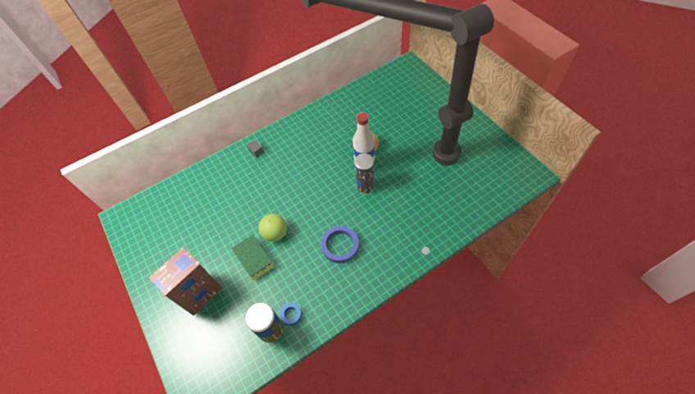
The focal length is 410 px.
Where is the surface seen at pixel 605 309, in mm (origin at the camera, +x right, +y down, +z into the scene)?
(1120, 486, 1802)

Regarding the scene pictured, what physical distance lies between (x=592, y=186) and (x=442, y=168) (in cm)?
129.0

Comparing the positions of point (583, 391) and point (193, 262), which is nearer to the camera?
point (193, 262)

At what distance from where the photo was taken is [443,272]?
193.3 centimetres

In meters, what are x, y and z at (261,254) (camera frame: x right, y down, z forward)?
(-0.230, 0.153, 1.115)

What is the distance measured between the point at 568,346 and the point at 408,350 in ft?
2.179

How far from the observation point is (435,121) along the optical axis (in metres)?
1.356

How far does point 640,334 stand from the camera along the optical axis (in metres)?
1.740

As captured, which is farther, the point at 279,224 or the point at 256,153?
the point at 256,153

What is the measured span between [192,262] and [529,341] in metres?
1.450

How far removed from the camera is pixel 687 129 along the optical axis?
2266 mm

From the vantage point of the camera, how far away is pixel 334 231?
1150mm

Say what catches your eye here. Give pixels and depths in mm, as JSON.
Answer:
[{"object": "can", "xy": [264, 322], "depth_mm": 929}, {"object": "box", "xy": [185, 282], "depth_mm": 962}]

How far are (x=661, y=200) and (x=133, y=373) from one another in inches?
102.41

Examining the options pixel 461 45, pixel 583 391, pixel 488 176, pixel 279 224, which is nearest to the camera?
pixel 461 45

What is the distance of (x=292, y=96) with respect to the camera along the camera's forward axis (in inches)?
58.43

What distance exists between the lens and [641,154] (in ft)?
7.217

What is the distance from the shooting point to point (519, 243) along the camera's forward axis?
1587mm
